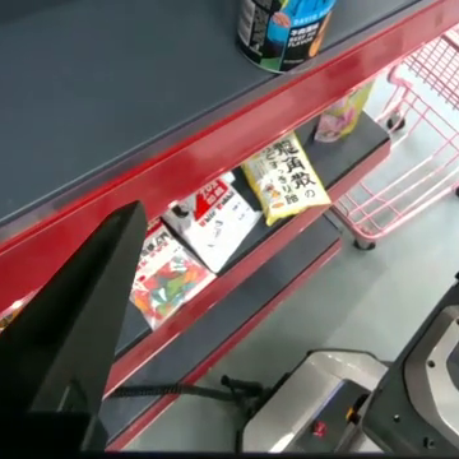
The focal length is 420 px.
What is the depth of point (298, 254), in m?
1.142
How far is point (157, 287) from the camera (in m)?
0.608
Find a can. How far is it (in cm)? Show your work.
Location: (282, 24)
Edge pixels: (239, 36), (323, 36)
Size in pixels = 323 - 239 = 84 px
Real size ~ 6.1 cm
Depth = focal length * real size / size in pixels = 420 * 6.1 / 84 = 30.5 cm
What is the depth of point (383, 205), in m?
1.326
